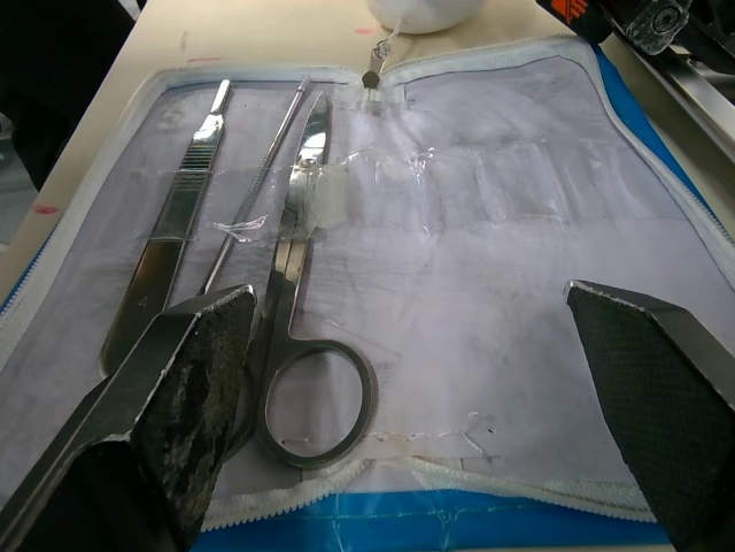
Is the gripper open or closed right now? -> The gripper is open, with a wide gap between its two fingers.
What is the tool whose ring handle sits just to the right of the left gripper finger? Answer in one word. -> Scissors
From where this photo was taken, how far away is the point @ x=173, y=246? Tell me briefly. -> Looks like 4.9 inches.
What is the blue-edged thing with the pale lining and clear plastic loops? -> It is an unzipped case for holding tools.
